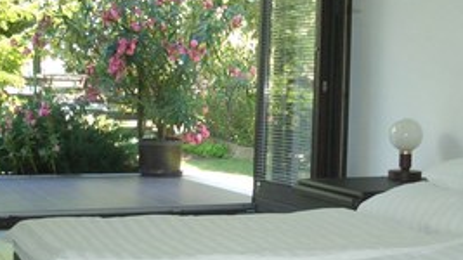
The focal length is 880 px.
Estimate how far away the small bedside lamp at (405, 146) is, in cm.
391.0
